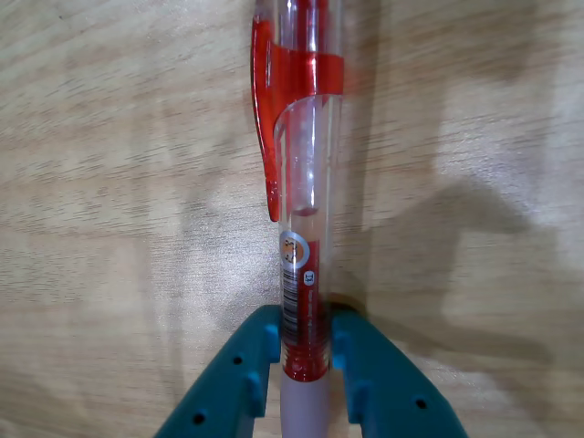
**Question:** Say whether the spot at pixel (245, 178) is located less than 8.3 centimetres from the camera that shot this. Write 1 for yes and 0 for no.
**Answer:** 0

